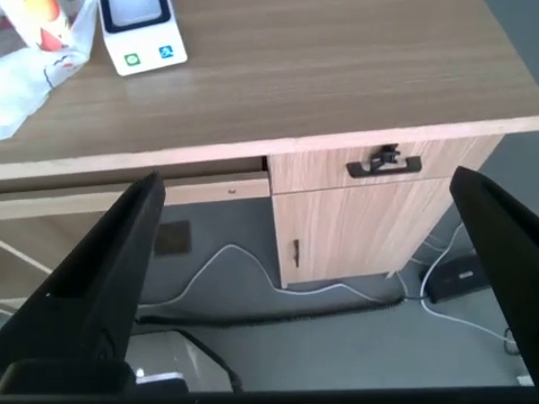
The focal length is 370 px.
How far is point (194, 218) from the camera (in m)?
1.19
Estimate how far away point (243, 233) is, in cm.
116.2
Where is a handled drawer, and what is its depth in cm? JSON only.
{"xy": [383, 163], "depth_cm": 50.1}
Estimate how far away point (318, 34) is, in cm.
53.0
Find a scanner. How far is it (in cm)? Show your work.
Location: (144, 34)
Edges: (105, 40), (176, 24)
Apparent size = √((176 - 105)² + (40 - 24)²) = 73 px
Physical size ≈ 8.9 cm
Distance = focal length × physical size / apparent size = 370 × 8.9 / 73 = 45.1 cm
